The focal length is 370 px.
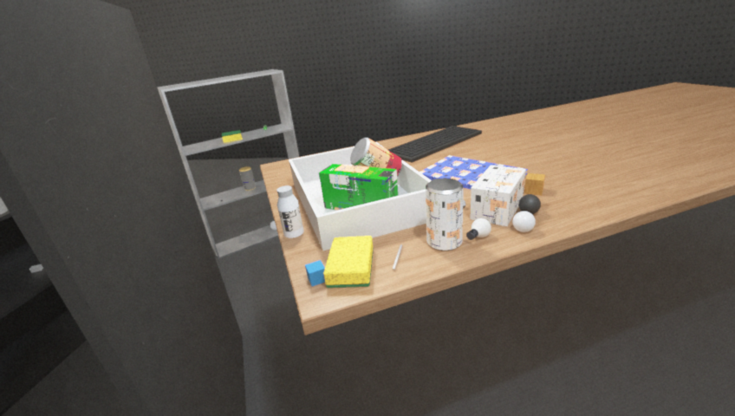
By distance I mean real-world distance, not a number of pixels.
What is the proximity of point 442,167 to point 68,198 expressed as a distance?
816 mm

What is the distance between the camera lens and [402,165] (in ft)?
2.962

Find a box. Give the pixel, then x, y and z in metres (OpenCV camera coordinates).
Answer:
[497,194], at (0.254, -0.026, 0.711)

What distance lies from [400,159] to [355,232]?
0.255 meters

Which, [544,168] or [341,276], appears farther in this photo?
[544,168]

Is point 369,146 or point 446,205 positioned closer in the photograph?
point 446,205

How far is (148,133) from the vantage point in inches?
33.59

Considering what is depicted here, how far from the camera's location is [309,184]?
1.027 metres

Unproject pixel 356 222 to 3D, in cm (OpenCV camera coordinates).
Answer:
(-2.1, 2.8, 71.6)

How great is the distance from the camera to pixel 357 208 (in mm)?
704

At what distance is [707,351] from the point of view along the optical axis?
1.224 meters

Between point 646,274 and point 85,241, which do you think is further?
point 646,274

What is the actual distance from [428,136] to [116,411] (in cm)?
142.4

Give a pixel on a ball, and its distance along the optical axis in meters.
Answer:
[523,221], 0.684 meters

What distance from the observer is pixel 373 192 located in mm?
790

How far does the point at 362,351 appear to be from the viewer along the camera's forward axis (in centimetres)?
136.6

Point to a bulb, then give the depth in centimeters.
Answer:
(479, 229), 68.2 centimeters

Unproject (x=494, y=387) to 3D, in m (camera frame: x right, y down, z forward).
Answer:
(0.411, 0.582, 1.182)

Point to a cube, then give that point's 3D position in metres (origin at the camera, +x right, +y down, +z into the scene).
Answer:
[315, 273], at (-0.086, 0.110, 0.612)

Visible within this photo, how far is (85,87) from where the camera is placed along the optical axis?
0.562 metres

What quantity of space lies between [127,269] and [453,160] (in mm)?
825
